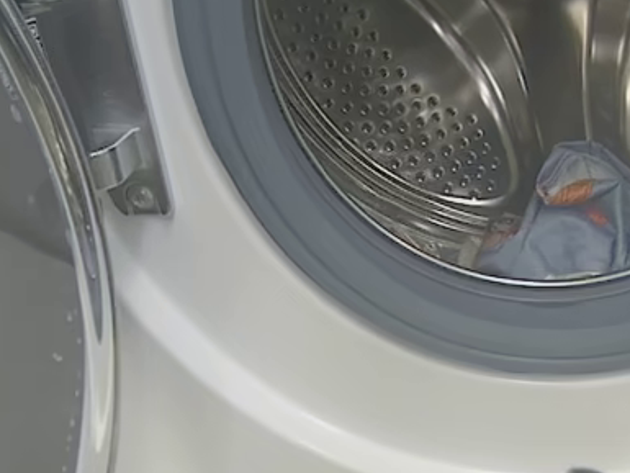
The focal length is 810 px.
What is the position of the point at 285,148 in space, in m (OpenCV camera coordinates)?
(-0.014, -0.040, 0.388)

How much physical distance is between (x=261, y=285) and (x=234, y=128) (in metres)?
0.080

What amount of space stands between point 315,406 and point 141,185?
14.6 cm

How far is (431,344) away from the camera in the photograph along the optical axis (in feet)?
1.345

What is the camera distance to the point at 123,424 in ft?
1.417

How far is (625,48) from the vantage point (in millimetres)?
665

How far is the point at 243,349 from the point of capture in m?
0.424

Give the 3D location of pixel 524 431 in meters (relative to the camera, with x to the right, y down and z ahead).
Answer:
(0.113, 0.106, 0.422)

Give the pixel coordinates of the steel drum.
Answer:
(429, 77)

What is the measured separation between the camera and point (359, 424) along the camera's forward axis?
17.14 inches

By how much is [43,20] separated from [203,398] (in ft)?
0.625

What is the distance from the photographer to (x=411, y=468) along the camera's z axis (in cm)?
43.4

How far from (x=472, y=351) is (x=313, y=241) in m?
0.100

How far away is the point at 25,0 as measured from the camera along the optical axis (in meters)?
0.329

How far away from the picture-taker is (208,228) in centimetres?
39.8
